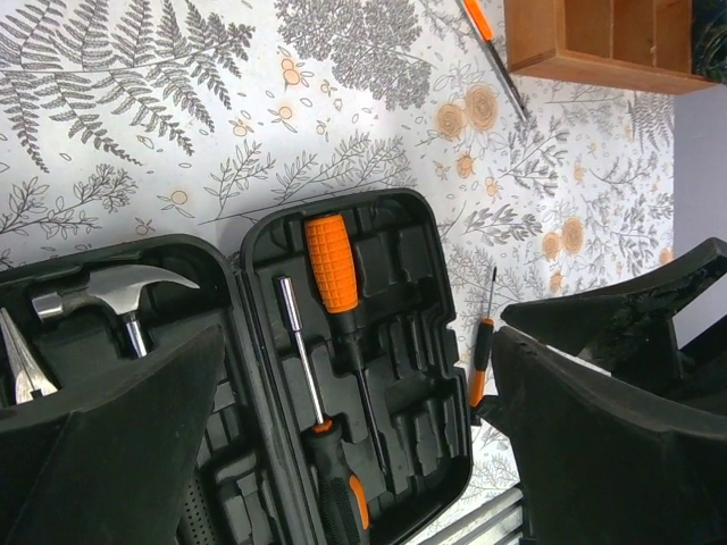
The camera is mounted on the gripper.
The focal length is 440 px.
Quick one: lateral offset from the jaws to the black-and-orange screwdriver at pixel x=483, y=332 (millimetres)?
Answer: Right 108 millimetres.
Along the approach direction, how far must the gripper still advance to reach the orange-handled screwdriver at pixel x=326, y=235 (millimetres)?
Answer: 117 millimetres.
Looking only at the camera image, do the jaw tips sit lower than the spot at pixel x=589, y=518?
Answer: No.
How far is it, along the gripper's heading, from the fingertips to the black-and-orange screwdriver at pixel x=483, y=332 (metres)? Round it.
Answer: 0.13 metres.
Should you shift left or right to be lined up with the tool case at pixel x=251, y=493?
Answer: Left.
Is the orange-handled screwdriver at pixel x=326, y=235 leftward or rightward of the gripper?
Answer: Left.
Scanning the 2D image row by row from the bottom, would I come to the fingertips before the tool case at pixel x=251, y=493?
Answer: No.
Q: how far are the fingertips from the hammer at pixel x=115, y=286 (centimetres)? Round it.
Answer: 14 centimetres.
